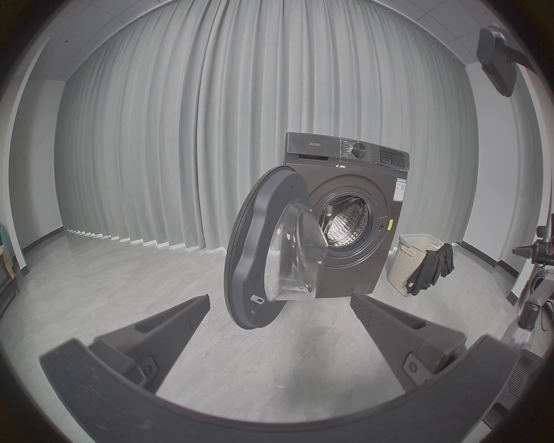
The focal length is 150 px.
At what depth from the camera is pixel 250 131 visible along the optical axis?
963mm

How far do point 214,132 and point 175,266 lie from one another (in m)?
1.066

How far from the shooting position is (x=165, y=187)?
1.073 m

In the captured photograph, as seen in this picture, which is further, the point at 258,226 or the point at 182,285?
the point at 182,285

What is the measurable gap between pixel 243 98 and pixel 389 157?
39.97 inches

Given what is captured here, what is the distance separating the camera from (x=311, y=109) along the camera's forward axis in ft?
3.033

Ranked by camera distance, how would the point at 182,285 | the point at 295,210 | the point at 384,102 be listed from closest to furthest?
the point at 295,210
the point at 182,285
the point at 384,102

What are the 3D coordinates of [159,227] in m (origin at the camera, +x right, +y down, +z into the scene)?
(-1.113, 0.067, 1.206)

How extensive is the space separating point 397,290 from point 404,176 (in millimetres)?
769

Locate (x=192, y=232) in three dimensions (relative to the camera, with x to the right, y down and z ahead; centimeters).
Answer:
(-73.9, 10.0, 121.9)

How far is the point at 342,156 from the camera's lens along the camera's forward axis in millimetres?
540

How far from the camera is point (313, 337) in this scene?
57.6cm

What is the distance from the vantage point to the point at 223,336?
559 millimetres

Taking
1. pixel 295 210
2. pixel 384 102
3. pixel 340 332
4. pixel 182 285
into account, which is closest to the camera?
pixel 295 210

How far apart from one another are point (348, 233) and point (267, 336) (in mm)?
693

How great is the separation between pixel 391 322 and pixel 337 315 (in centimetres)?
82.3

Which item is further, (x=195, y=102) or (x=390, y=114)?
(x=390, y=114)

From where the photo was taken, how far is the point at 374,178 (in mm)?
570

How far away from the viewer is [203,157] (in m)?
1.001

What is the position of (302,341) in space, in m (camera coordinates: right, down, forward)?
(0.117, 0.542, 0.554)

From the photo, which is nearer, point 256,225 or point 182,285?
point 256,225

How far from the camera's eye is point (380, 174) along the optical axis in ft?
1.841

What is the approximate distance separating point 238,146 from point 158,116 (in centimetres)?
76.7
